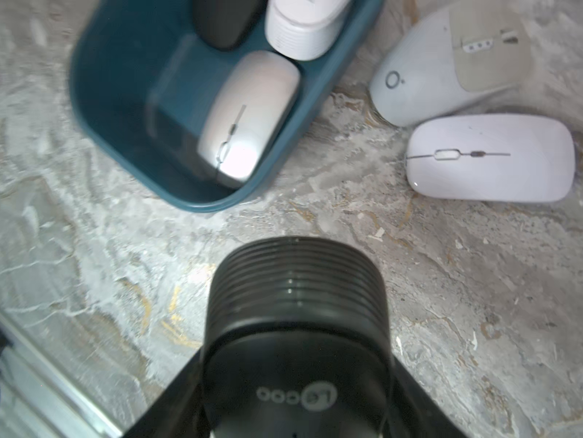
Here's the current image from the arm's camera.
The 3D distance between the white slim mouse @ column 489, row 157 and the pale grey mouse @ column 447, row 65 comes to 2.6 inches.
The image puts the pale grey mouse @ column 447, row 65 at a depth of 6.4 inches.
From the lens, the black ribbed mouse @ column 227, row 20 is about 8.3 inches away.
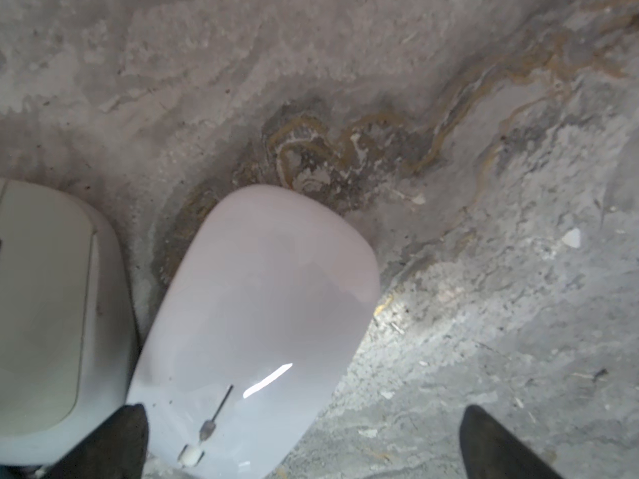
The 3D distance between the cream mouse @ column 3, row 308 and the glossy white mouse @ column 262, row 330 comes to 2.7 inches.
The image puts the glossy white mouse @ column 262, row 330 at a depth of 3.6 inches.
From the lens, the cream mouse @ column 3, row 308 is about 3.4 inches away.
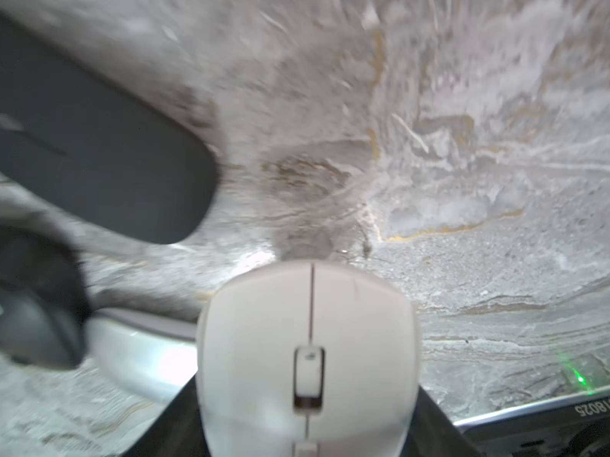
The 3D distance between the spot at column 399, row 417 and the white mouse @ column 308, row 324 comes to 1.3 inches.
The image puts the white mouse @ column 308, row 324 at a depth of 2.5 inches.
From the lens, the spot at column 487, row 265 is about 5.4 inches away.
